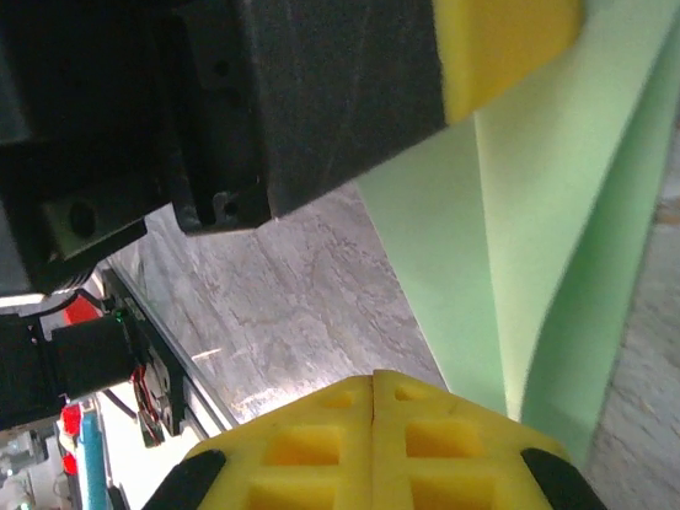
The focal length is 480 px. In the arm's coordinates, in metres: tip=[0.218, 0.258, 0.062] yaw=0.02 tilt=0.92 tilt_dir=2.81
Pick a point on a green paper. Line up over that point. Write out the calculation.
Green paper: at (482, 230)
Going straight down, the gripper lands at: (517, 331)
Offset right in the picture ≈ -0.010 m
Offset up in the picture ≈ 0.025 m
Picture right, in the arm's axes = (cos(yaw), sin(yaw)) = (cos(0.02), sin(0.02)) = (1.000, 0.020)
Picture up, in the arm's axes = (-sin(yaw), cos(yaw)) = (-0.020, 1.000)
Move = offset right × picture right + offset up × picture up = -0.010 × (1.000, 0.020) + 0.025 × (-0.020, 1.000) = (-0.011, 0.025) m
New position = tip + move = (0.218, 0.258) + (-0.011, 0.025) = (0.207, 0.283) m
Length of the move = √((-0.011)² + 0.025²) = 0.027 m
Already lined up (within 0.02 m)? 0.027 ≥ 0.02, so no
